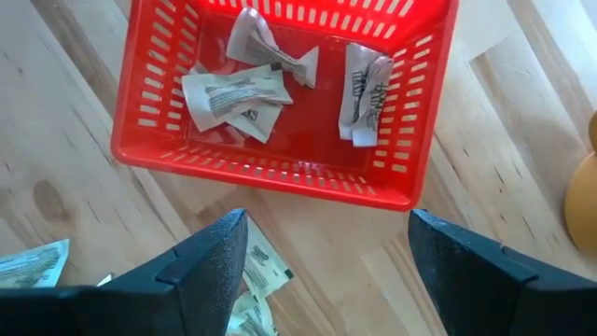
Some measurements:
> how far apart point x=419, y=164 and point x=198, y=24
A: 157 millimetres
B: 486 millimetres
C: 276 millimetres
A
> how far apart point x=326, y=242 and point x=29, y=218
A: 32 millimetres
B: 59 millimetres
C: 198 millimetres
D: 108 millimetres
C
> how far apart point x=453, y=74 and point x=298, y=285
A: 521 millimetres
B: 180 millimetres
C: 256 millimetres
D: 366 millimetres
B
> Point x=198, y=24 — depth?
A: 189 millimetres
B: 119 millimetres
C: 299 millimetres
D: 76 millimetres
A
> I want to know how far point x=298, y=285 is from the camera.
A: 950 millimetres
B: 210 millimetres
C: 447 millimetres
B
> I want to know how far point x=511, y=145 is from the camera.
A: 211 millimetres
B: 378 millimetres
A
